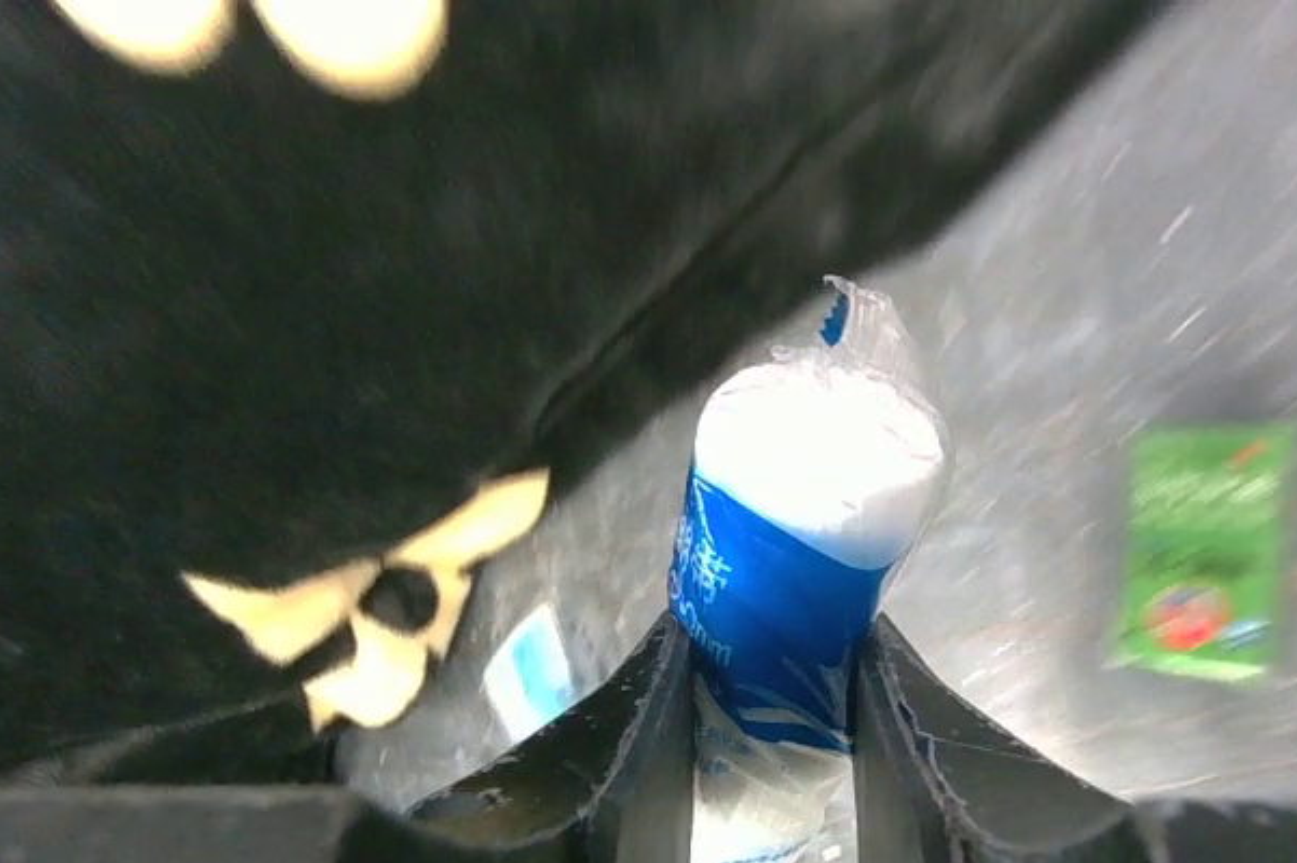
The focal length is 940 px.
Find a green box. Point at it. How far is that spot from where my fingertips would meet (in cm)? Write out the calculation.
Where the fingertips would meet: pixel (775, 626), depth ~ 15.0 cm
Green box: pixel (1211, 473), depth ~ 22.0 cm
Ahead = object depth - fingertip depth = 22.0 - 15.0 = 7.0 cm
Right of the fingertips ~ 10.3 cm
Down from the fingertips ~ -2.8 cm
Total distance = sqrt(ahead**2 + right**2 + down**2) = sqrt(7.0**2 + 10.3**2 + (-2.8)**2) = 12.8 cm
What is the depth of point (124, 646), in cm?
30.0
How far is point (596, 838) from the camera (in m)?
0.064
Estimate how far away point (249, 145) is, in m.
0.219
